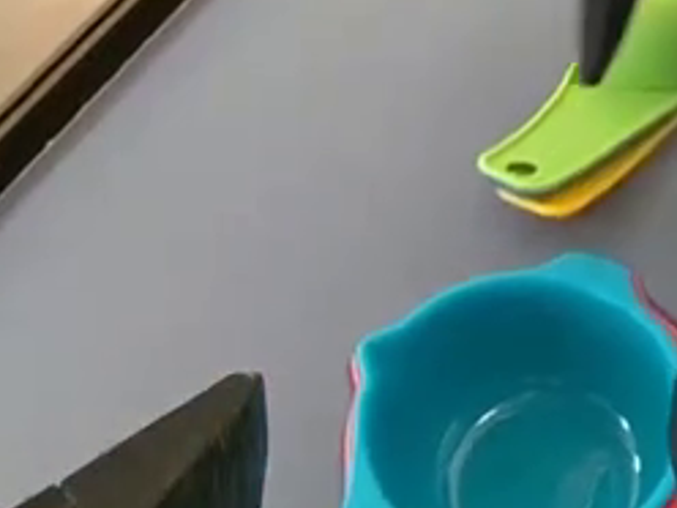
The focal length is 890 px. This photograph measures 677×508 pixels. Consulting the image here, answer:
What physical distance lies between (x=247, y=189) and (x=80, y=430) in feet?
0.362

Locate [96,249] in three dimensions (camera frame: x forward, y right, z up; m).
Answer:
(0.351, -0.094, 0.002)

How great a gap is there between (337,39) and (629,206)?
0.560 feet

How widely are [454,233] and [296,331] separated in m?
0.063

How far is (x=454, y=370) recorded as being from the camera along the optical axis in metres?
0.216

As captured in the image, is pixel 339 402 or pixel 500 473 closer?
pixel 500 473

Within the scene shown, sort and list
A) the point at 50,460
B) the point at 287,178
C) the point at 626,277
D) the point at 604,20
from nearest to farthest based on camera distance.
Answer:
1. the point at 626,277
2. the point at 604,20
3. the point at 50,460
4. the point at 287,178

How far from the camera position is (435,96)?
353 millimetres

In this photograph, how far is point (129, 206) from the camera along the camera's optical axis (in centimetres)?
36.4

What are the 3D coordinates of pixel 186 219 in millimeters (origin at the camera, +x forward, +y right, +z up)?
(347, -58, 13)

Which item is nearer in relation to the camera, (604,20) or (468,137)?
(604,20)

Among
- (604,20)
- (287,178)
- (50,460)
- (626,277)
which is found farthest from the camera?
(287,178)

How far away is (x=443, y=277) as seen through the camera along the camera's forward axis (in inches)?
11.42

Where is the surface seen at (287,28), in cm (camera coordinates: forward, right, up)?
(42.0, -2.3, 10.6)

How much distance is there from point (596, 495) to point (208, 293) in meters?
0.161

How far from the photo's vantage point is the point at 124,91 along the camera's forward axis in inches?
16.65

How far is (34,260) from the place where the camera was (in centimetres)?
35.7

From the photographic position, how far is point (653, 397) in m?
0.194

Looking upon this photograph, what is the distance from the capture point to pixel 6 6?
2565 millimetres

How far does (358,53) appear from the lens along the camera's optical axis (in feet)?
1.279

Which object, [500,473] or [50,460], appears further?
[50,460]

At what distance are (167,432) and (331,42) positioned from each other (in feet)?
1.095

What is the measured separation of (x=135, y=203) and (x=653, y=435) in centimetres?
23.4
